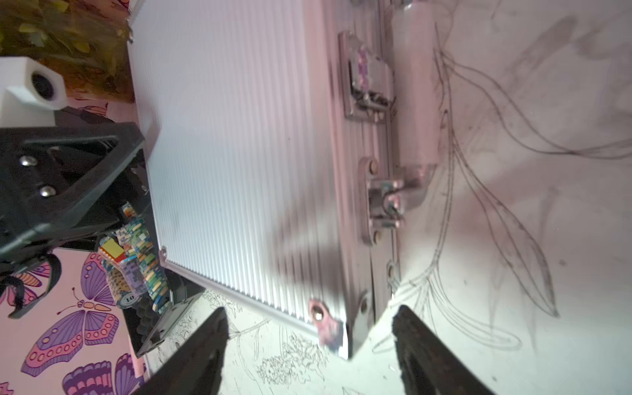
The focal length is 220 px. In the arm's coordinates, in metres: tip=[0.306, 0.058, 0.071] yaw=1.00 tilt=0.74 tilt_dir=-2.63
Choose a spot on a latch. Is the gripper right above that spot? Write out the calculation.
Latch: pixel (368, 82)
Where the gripper would land: (311, 320)
Gap right in the picture: about 0.015 m
Gap up in the picture: about 0.092 m
Picture right, in the arm's axes = (cos(yaw), sin(yaw)) = (cos(1.00), sin(1.00)) = (0.540, 0.841)
Picture up, in the arm's axes = (-sin(yaw), cos(yaw)) = (-0.841, 0.540)
Move = gap right * picture right + gap up * picture up = 0.015 * (0.540, 0.841) + 0.092 * (-0.841, 0.540) = (-0.069, 0.062) m
Target = tip + move = (0.306, 0.058) + (-0.069, 0.062) = (0.237, 0.120) m
Distance to move = sqrt((-0.069)^2 + 0.062^2) = 0.093 m
Lined up (within 0.02 m)? 0.093 >= 0.02, so no
